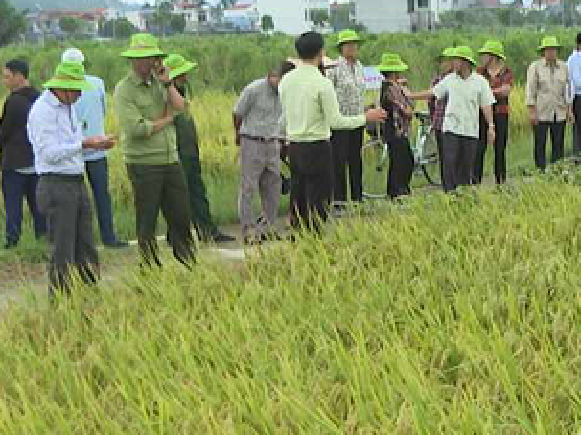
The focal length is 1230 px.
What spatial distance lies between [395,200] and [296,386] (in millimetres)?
5185

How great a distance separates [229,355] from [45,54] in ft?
105

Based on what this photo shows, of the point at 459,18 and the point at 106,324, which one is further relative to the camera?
the point at 459,18

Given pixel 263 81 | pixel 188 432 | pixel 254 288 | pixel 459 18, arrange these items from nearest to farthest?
pixel 188 432 < pixel 254 288 < pixel 263 81 < pixel 459 18

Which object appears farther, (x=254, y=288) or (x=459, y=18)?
(x=459, y=18)

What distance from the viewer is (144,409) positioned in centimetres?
433

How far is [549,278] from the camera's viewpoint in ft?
17.6

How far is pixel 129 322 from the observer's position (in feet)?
18.4

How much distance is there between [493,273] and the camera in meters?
5.67

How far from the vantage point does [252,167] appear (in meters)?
9.55

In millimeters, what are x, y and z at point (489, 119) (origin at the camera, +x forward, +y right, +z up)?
(10239, 1685, 824)

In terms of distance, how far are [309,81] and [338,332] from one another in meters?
3.43

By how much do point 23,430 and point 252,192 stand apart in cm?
551

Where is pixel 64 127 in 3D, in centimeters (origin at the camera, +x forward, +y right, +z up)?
(730, -131, 53)

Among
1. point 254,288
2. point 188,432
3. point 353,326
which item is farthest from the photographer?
point 254,288

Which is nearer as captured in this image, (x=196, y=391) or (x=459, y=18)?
(x=196, y=391)

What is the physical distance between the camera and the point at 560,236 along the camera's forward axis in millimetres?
6562

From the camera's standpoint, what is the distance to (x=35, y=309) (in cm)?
621

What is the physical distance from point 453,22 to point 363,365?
65048 millimetres

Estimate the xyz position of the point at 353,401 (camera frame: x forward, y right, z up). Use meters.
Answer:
(4.18, 0.22, -0.62)

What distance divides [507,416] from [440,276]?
1904mm

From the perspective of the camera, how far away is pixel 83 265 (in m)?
7.35

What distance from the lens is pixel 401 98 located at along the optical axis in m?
10.8
